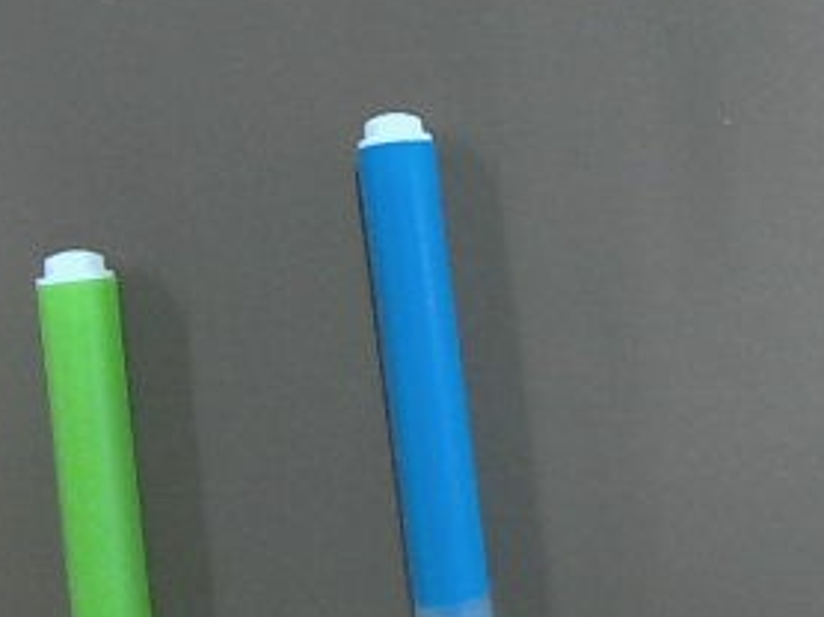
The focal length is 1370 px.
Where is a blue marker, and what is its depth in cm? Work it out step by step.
Position in the image: (401, 200)
Edges: (396, 456), (469, 446)
Apparent size = sqrt((469 - 396)^2 + (456 - 446)^2) = 74 px
Real size: about 1.5 cm
Depth = focal length * real size / apparent size = 1370 * 1.5 / 74 = 27.8 cm
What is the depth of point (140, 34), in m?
0.294
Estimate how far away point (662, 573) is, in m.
0.282
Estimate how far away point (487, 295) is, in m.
0.287
